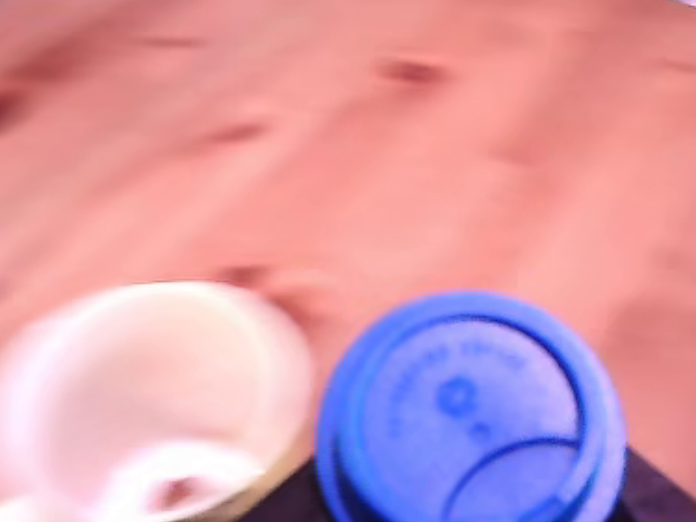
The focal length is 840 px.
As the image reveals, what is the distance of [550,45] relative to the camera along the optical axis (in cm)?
49.5

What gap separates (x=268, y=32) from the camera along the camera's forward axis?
52.2cm

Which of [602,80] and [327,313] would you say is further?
[602,80]

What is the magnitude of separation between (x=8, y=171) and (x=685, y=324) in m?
0.335

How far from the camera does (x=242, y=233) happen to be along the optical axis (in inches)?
15.72

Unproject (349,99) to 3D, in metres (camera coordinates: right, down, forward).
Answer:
(0.001, -0.091, 0.469)

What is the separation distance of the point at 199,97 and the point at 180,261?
0.128 meters

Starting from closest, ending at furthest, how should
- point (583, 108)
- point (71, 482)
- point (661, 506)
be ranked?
point (661, 506) < point (71, 482) < point (583, 108)

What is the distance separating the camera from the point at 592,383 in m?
0.097

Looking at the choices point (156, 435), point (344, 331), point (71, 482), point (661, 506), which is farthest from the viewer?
point (344, 331)

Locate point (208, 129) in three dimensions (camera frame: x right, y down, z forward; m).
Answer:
(-0.074, -0.071, 0.457)

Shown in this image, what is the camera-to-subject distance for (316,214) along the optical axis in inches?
15.95

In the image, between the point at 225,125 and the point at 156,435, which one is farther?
the point at 225,125

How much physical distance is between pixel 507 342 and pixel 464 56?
1.361 ft

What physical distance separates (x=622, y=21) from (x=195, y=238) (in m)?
0.301

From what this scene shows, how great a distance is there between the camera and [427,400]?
0.323 feet

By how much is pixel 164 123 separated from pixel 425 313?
38.2cm

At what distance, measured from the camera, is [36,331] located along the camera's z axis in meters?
0.367

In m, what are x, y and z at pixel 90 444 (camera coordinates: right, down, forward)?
(-0.084, 0.060, 0.288)

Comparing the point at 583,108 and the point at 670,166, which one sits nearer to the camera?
the point at 670,166

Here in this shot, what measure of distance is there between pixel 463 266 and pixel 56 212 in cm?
19.6

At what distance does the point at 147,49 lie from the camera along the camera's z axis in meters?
0.515

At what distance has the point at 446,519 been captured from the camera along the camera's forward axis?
90 millimetres
